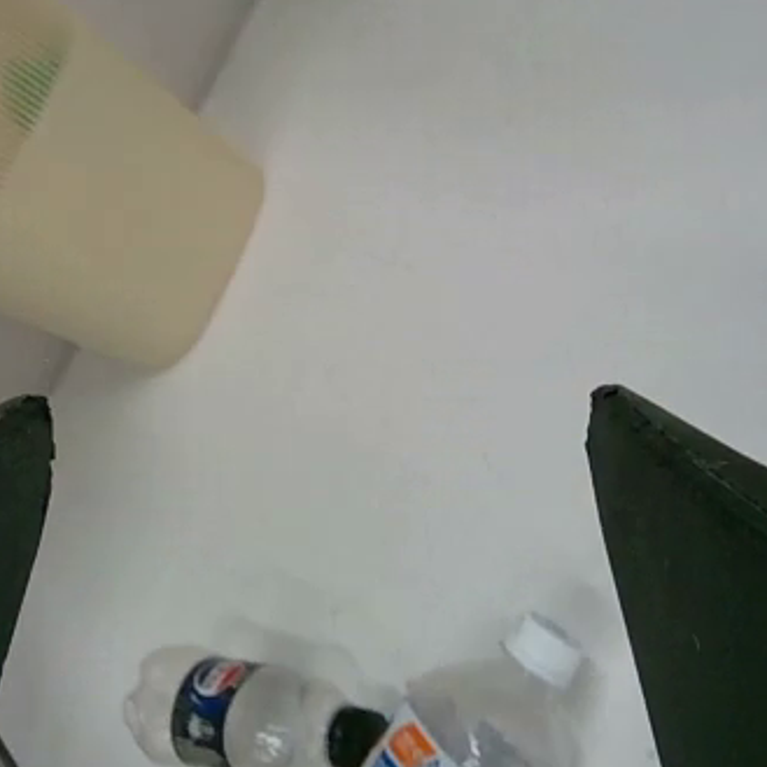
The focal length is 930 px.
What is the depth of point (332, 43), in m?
0.797
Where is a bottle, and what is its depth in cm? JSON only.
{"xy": [266, 726], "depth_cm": 44.9}
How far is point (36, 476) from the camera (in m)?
0.141
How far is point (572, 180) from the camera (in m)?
0.527
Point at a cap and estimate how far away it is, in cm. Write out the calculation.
Pixel: (542, 646)
Edges: (518, 627), (574, 676)
Span in the image = sqrt((574 - 518)^2 + (676 - 627)^2) = 74 px
Physical span ≈ 2.8 cm
Distance from the camera = focal length * physical span / span in the image = 930 * 2.8 / 74 = 35.2 cm
